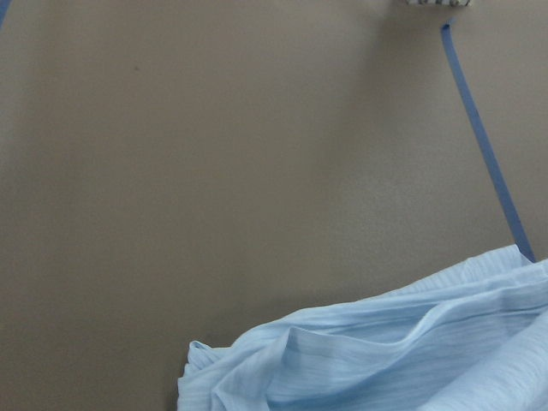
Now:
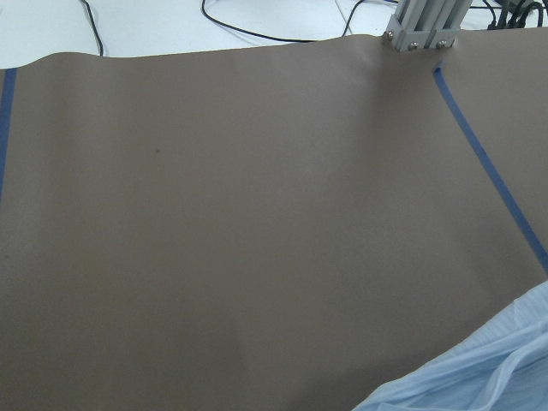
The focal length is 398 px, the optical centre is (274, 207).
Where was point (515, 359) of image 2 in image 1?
[445, 307]
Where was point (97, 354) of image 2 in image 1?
[35, 240]
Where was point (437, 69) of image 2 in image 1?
[446, 26]
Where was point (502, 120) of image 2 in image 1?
[505, 84]
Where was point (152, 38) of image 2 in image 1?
out of view
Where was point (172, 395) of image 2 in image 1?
[97, 288]
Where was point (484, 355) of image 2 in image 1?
[416, 301]
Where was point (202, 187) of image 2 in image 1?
[172, 106]
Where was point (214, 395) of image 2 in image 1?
[137, 295]
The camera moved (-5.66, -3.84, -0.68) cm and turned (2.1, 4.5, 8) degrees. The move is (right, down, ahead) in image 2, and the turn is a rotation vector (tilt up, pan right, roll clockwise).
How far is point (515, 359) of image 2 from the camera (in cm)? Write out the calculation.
Match in image 1: (445, 307)
Lens distortion: small
Without the rotation = (445, 307) rotated by (-2.1, -4.5, -8) degrees = (423, 297)
Shift in x = 423 − 515 = -92 px
Pixels from centre = 423 − 274 = 149 px
Depth = (focal length × move right − pixels from centre × move ahead) / shift = (398 × (-5.66) − 149 × (-0.68)) / (-92) = (-2252.68 − (-101.32)) / (-92) = -2151.36 / (-92) = 23.4 cm
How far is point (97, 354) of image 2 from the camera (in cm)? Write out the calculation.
Match in image 1: (35, 240)
Lens distortion: small
Without the rotation = (35, 240) rotated by (-2.1, -4.5, -8) degrees = (-3, 294)
Shift in x = -3 − 97 = -100 px
Pixels from centre = -3 − 274 = -277 px
Depth = (focal length × move right − pixels from centre × move ahead) / shift = (398 × (-5.66) − (-277) × (-0.68)) / (-100) = (-2252.68 − 188.36) / (-100) = -2441.04 / (-100) = 24.4 cm
